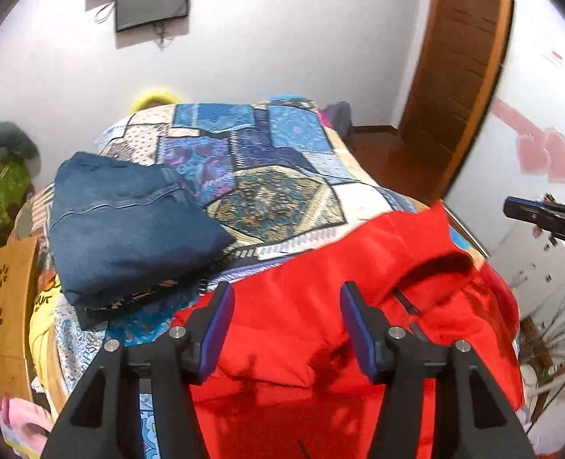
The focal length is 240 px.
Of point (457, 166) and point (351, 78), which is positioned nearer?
point (457, 166)

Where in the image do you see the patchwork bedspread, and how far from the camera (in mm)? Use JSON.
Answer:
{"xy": [264, 164], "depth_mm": 465}

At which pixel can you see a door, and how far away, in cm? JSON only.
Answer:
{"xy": [456, 76], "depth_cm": 121.2}

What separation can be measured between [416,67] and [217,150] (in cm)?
210.2

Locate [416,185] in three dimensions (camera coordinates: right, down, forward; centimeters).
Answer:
(99.4, -32.6, 151.9)

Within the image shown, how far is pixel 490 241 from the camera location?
3.214 ft

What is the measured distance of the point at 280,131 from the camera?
673 millimetres

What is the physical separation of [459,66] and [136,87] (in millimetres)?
2305

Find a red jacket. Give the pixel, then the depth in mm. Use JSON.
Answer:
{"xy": [325, 314], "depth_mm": 249}

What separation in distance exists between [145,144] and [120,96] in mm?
880

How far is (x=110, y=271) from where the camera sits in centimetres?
20.3

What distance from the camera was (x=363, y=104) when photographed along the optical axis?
176.1 cm

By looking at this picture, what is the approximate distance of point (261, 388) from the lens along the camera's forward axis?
204 millimetres

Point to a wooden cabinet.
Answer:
[7,310]

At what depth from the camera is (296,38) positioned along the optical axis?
3.700ft

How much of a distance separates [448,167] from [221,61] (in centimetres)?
146.1

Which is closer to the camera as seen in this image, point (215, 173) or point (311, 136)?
point (215, 173)

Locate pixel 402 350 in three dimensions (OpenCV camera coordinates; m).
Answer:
(0.039, 0.040, 0.063)

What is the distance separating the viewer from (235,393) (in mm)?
202

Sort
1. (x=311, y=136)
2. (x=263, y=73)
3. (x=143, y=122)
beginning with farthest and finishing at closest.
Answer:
(x=263, y=73)
(x=311, y=136)
(x=143, y=122)

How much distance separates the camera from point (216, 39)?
3.129 ft
